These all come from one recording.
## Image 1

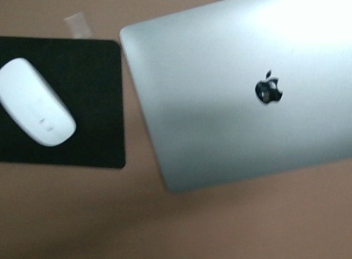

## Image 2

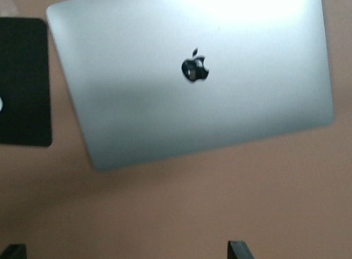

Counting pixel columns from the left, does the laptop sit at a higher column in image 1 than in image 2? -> yes
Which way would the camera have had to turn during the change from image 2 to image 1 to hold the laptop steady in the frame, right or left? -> right
